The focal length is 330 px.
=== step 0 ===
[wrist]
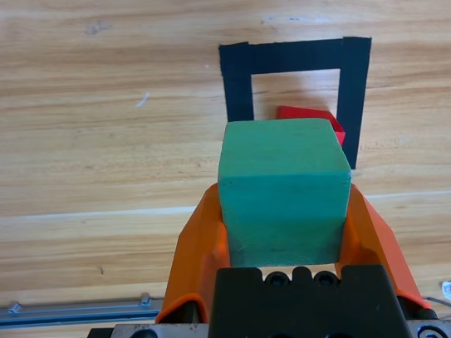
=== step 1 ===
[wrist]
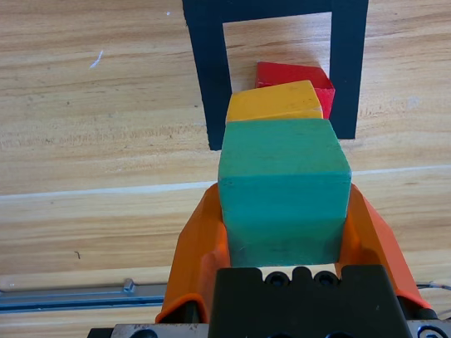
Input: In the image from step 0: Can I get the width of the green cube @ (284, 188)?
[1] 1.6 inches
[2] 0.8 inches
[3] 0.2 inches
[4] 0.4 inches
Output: 1
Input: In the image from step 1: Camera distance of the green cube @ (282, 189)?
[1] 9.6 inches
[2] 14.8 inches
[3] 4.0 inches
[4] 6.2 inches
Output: 3
